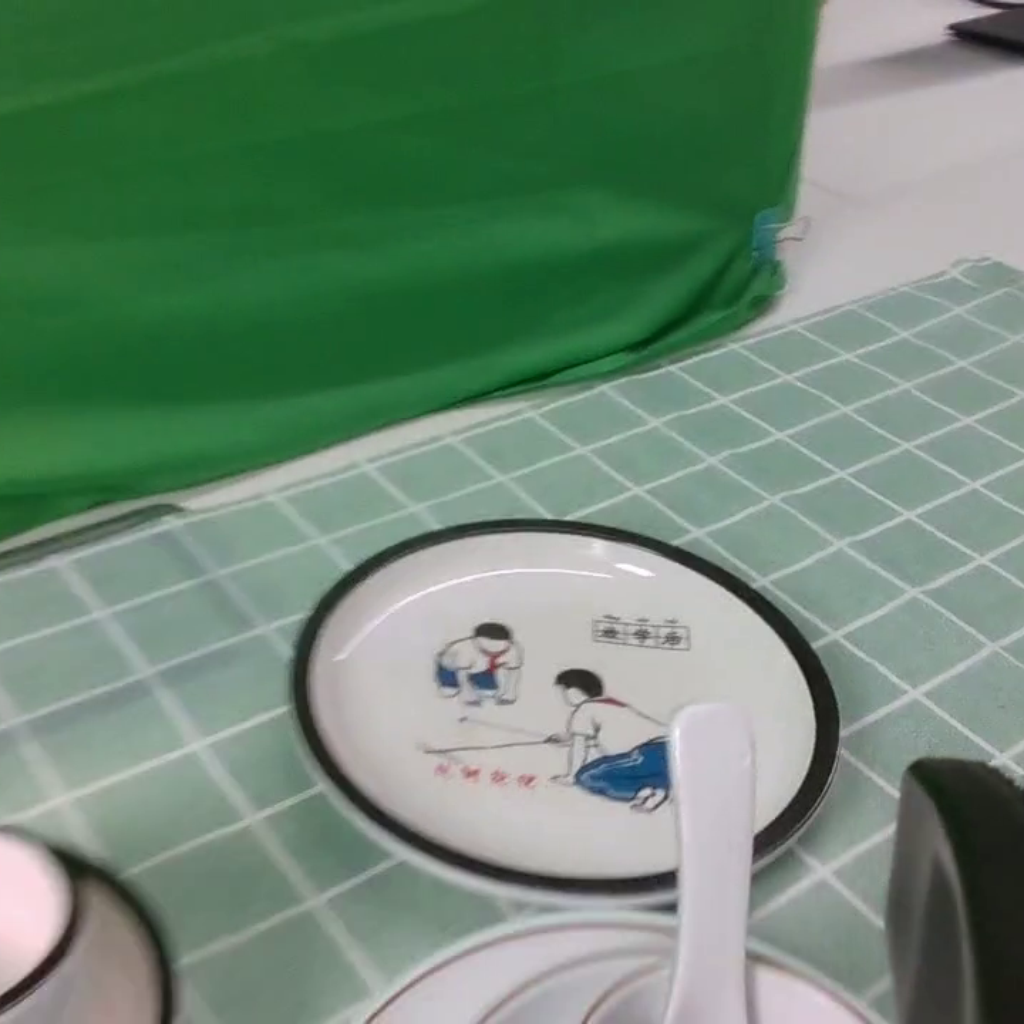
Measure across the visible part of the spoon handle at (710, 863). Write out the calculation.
True size ≈ 1.5 cm
Endpoints: (680, 863), (751, 865)
Size in the image = √((751 - 680)² + (865 - 863)²) = 71 px
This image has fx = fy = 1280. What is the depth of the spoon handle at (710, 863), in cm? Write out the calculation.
Depth = focal length × true size / size in the image = 1280 × 1.5 / 71 = 27.0 cm
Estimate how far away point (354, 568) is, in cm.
48.5
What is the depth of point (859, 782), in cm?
45.2
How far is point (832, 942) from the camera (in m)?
0.399
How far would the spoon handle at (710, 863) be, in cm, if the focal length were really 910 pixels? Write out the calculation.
Depth = focal length × true size / size in the image = 910 × 1.5 / 71 = 19.2 cm
